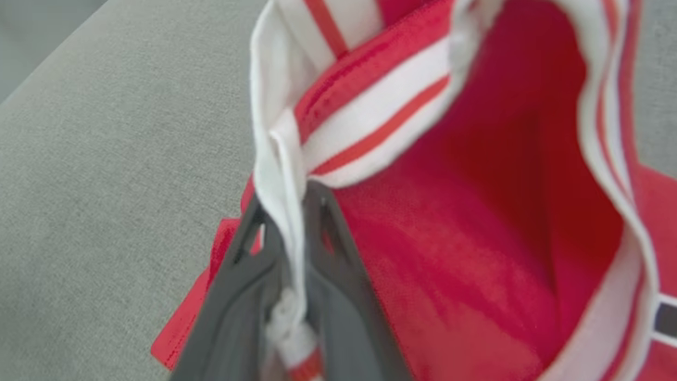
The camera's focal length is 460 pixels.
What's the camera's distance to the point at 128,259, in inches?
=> 11.0 in
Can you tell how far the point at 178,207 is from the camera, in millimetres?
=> 286 mm
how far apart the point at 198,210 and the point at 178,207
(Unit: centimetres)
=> 1.7 cm
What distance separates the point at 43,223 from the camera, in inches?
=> 12.7 in
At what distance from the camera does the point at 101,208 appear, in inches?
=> 12.1 in
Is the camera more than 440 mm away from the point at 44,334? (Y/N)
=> N
